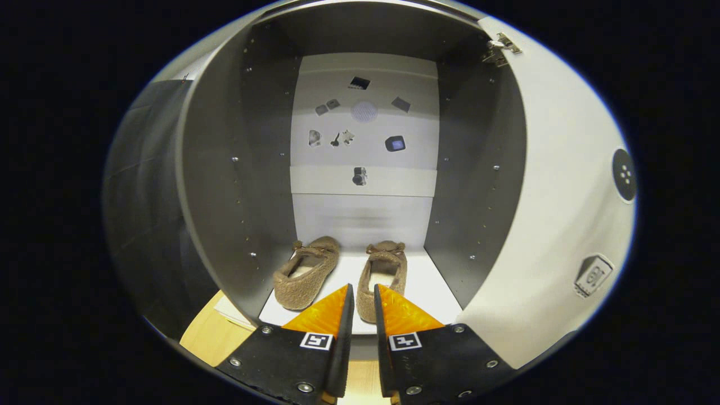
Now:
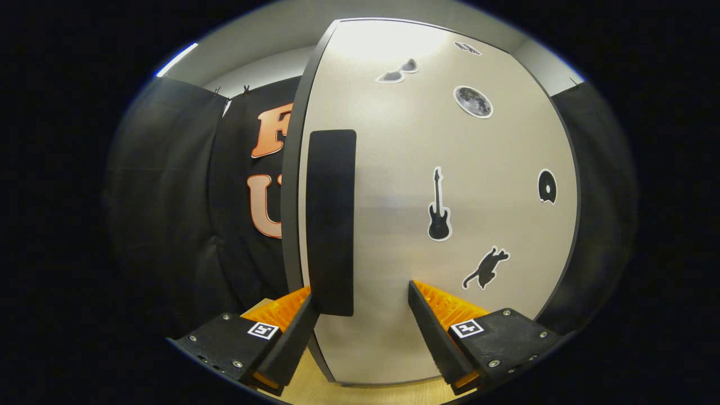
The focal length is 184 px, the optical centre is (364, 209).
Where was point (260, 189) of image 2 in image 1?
hidden
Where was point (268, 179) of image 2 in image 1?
hidden
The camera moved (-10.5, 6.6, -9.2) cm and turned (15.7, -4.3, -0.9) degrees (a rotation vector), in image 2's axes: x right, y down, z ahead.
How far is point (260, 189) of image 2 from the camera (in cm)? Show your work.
Match in image 1: hidden, so can't triangulate
Estimated depth ≈ 62.0 cm
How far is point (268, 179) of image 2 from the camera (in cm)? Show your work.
Match in image 1: hidden, so can't triangulate
Estimated depth ≈ 62.0 cm
